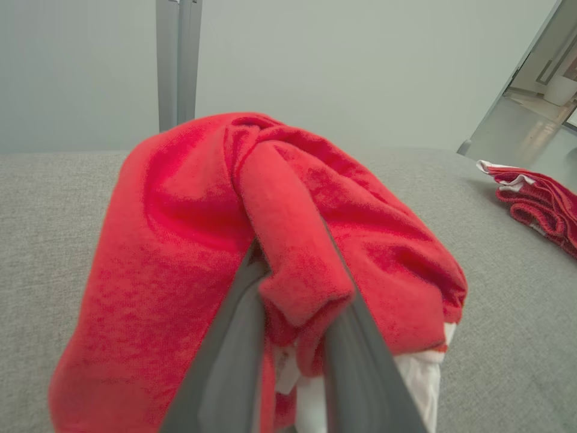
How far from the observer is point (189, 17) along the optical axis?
0.470m

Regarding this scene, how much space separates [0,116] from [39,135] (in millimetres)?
58

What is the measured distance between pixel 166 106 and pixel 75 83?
151 millimetres

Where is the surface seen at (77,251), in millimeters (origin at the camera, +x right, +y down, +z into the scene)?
(-126, 21, 171)

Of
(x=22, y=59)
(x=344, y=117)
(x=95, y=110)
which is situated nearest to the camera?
(x=22, y=59)

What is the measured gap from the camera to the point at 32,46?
0.392 meters

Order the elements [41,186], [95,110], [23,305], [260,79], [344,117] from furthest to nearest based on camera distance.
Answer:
[344,117], [260,79], [95,110], [41,186], [23,305]

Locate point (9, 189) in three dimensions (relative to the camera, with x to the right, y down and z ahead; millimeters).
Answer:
(-194, -19, 194)

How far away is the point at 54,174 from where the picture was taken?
21.7cm

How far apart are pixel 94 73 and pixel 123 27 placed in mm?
89

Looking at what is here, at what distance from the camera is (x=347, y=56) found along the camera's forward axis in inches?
25.60

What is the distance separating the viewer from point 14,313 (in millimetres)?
137

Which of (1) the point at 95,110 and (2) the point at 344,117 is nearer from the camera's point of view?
(1) the point at 95,110

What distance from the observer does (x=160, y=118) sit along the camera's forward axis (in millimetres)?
569

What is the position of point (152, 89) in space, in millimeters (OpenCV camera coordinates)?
(-248, -233, 525)

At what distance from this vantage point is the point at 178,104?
0.567 meters

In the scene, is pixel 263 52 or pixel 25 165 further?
pixel 263 52

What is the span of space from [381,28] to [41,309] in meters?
0.756

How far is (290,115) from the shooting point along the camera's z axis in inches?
27.55

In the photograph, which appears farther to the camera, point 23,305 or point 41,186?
point 41,186

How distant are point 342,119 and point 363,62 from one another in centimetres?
14.1

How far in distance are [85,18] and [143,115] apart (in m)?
0.177

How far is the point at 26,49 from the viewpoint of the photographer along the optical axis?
39.1 cm
